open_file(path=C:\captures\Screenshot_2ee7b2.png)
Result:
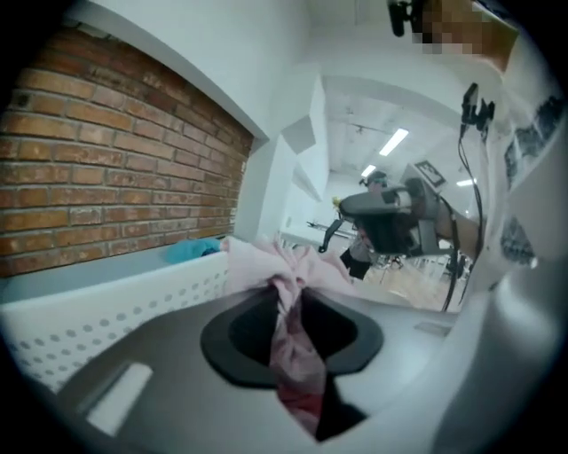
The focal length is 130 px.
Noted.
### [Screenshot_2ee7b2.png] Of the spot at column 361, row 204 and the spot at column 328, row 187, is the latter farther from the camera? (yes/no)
Yes

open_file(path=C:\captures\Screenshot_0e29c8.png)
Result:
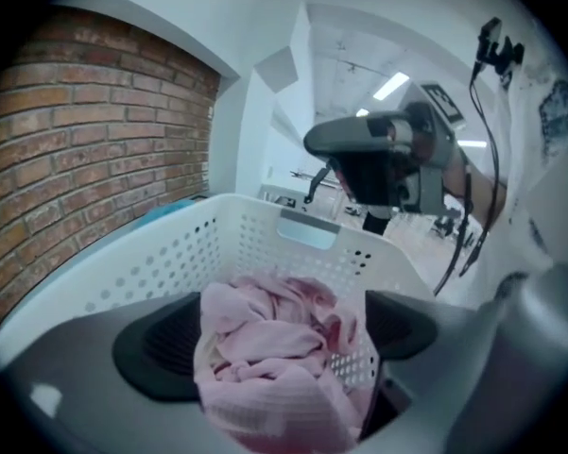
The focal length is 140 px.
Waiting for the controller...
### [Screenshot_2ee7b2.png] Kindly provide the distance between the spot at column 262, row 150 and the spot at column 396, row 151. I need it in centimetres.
Around 398.7 centimeters, point to point.

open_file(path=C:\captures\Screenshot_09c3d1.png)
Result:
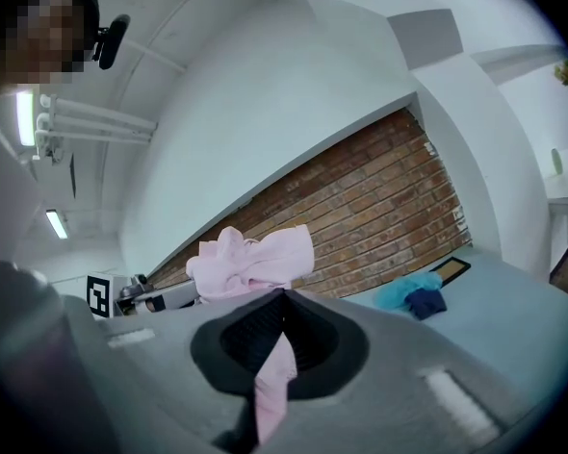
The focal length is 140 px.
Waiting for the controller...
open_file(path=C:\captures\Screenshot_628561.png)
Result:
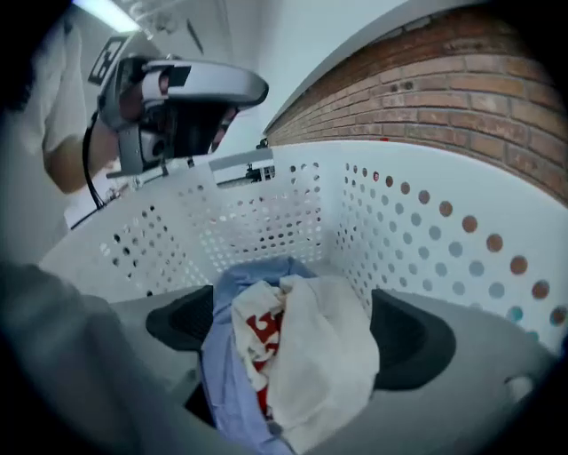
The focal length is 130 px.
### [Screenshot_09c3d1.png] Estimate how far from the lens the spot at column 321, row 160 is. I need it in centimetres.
It's roughly 63.3 centimeters from the lens.

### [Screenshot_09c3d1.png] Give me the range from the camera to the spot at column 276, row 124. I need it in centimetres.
Close to 55.5 centimeters.

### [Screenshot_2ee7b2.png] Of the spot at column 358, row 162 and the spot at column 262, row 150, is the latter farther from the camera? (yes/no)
No

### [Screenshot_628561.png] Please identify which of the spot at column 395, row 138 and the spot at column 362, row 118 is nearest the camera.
The nearer one is the spot at column 395, row 138.

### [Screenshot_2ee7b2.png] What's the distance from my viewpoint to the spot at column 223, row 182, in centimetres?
Roughly 71.9 centimeters.

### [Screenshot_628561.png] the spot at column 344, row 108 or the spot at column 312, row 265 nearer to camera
The spot at column 312, row 265.

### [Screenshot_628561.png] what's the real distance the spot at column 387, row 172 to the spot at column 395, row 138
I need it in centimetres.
It's about 58.3 centimeters.

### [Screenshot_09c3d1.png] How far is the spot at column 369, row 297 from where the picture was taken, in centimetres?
Somewhere near 55.9 centimeters.

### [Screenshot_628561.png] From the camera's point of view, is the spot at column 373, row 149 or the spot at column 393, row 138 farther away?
The spot at column 393, row 138, it's more distant.

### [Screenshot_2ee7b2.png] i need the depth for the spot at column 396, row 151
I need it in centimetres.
Around 276.9 centimeters.

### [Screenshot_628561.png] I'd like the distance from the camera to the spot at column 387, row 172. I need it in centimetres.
About 9.1 centimeters.

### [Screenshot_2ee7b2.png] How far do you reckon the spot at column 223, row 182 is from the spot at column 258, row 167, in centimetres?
Roughly 24.5 centimeters in a straight line.

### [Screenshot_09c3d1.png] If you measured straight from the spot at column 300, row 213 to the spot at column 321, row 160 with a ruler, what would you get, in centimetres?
I'd say 27.0 centimeters.

